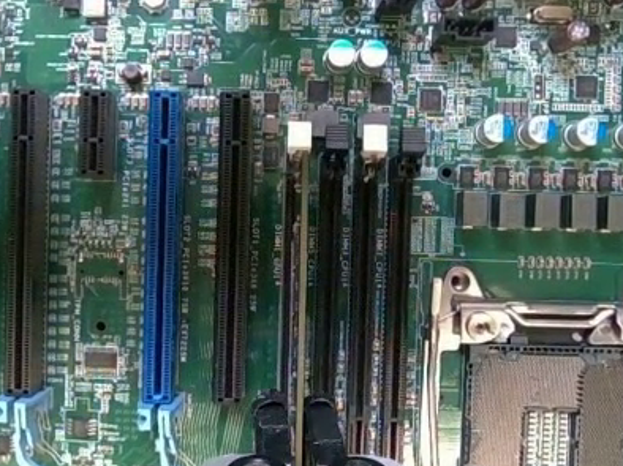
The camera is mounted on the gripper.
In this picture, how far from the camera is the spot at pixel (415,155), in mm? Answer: approx. 173 millimeters
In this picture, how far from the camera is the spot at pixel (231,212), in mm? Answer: approx. 181 millimeters
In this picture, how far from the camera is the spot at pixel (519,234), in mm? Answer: approx. 193 millimeters
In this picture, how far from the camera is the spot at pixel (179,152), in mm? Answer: approx. 179 millimeters
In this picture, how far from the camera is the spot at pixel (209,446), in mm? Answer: approx. 186 millimeters
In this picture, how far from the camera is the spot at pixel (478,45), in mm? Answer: approx. 189 millimeters
